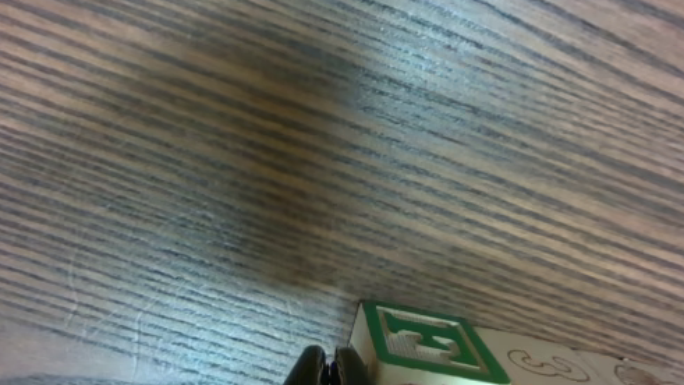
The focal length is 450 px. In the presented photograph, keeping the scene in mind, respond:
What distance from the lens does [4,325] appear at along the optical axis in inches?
4.45

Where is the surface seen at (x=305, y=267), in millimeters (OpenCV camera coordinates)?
(-9, 19, 116)

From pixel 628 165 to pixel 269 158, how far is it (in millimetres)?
90

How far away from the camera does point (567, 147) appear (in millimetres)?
114

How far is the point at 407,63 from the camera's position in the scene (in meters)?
0.11

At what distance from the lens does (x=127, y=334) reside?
0.380ft

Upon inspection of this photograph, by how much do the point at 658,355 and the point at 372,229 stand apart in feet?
0.30

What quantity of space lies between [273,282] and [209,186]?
2.9cm

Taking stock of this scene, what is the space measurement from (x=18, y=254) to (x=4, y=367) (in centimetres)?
3.3

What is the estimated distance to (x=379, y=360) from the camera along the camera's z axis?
0.09 m

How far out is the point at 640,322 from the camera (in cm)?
12.6

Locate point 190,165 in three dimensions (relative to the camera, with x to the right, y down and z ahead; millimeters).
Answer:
(-37, -7, 108)

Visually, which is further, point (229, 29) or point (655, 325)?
point (655, 325)

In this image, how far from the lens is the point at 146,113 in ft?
0.34

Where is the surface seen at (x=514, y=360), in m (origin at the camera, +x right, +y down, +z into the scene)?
(0.041, 0.040, 0.107)

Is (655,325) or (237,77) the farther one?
(655,325)

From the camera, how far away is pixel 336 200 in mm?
113

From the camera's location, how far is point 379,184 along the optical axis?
113 mm

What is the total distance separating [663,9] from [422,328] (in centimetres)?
9.5

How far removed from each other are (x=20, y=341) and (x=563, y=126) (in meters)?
0.15
